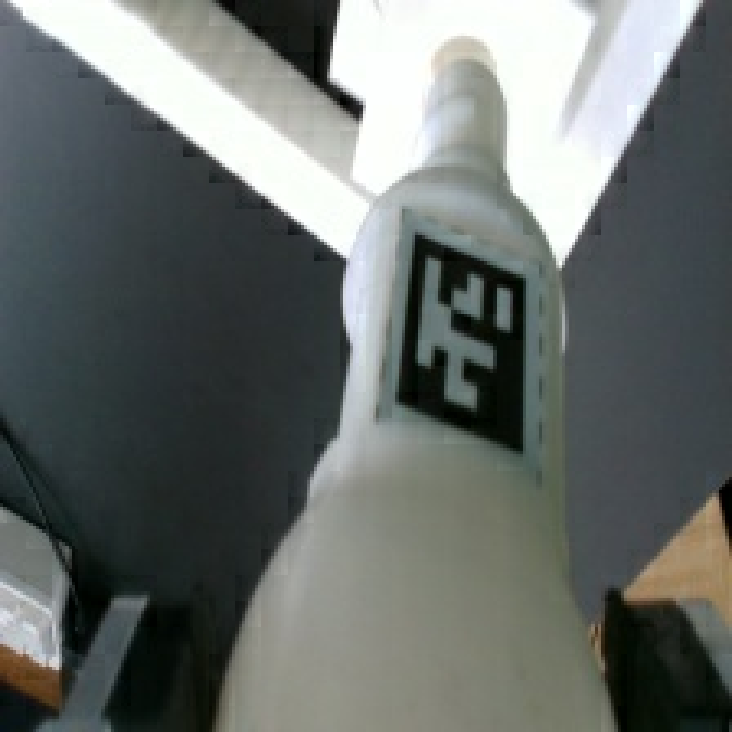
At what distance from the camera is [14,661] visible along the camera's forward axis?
51.0 cm

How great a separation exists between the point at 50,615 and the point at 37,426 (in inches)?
3.91

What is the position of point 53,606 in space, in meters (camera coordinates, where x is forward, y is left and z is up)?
(0.407, 0.249, -0.109)

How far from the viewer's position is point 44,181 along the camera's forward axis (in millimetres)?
273

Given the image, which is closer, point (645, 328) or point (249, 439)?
point (645, 328)

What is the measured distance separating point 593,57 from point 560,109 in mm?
15

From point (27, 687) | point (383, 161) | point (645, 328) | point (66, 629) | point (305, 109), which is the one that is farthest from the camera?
point (27, 687)

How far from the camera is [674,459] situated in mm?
293

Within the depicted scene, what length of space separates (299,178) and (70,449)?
251 millimetres

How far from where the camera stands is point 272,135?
208mm

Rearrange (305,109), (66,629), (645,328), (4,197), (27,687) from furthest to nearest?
1. (27,687)
2. (66,629)
3. (4,197)
4. (645,328)
5. (305,109)

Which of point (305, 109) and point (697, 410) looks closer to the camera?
point (305, 109)

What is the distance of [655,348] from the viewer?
0.26 metres

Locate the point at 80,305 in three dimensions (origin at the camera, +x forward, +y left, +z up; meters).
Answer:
(0.306, 0.172, 0.018)

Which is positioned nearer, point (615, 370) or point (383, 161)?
point (383, 161)

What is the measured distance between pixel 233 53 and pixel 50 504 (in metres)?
0.30

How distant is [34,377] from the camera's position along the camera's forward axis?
1.115ft

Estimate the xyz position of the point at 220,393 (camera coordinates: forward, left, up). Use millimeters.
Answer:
(322, 94, -12)

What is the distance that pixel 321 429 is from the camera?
322 mm

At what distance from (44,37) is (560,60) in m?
0.23

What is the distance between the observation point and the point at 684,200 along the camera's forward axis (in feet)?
0.75

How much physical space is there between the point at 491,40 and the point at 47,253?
25.7 centimetres

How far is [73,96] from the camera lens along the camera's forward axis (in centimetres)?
24.9
